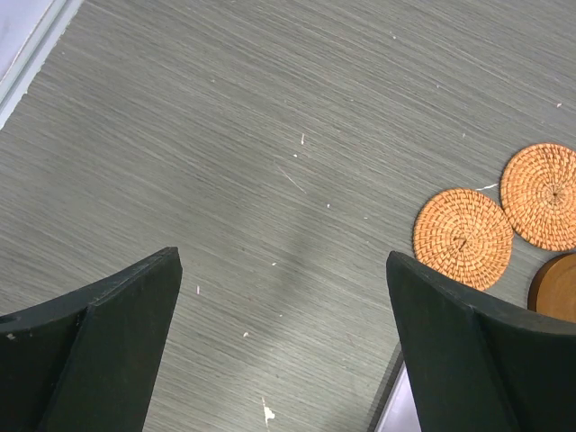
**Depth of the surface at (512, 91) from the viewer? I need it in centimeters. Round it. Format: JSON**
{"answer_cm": 36}

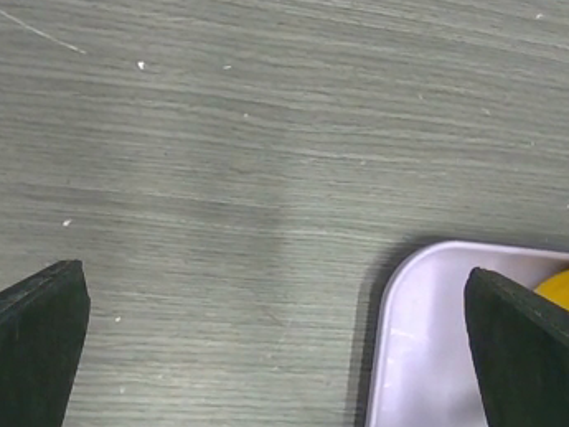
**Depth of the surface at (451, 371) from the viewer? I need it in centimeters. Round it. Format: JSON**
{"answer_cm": 31}

